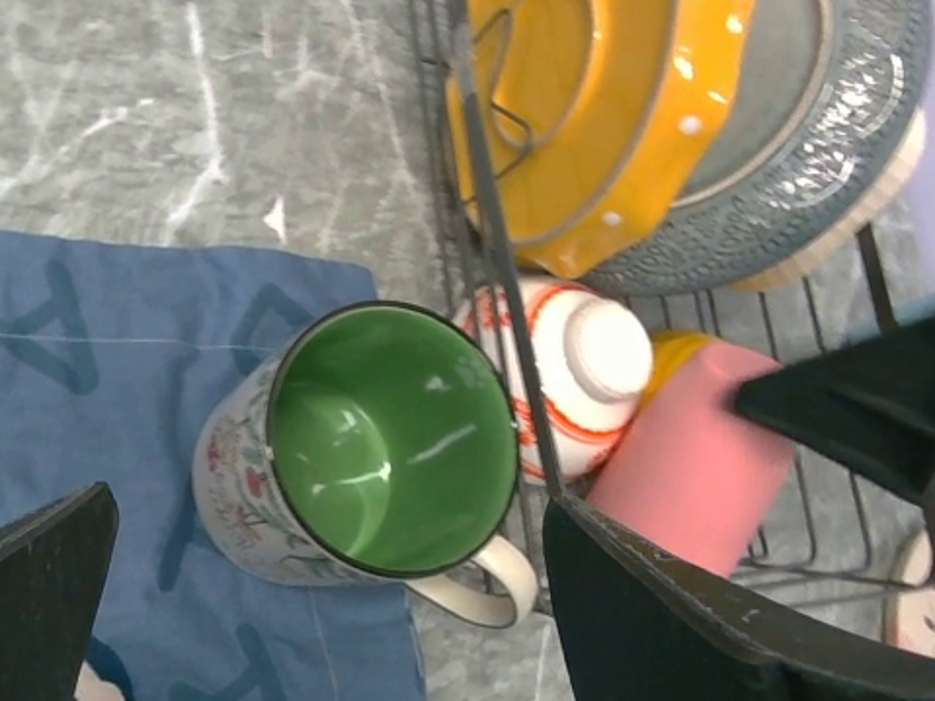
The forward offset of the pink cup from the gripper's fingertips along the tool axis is 4.6 inches.
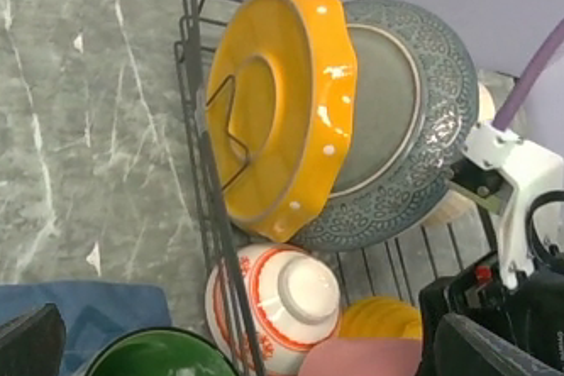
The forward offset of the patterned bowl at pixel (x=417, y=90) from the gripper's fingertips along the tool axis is 12.5 inches.
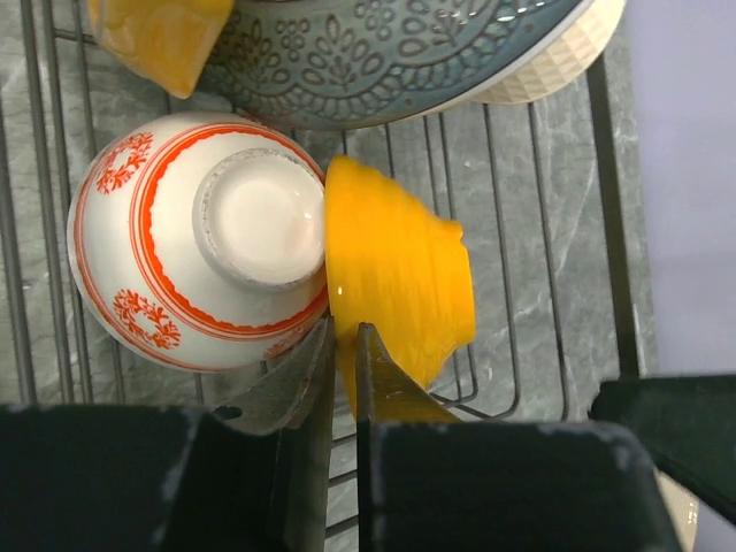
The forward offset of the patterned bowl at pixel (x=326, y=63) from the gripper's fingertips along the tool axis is 2.7 inches.
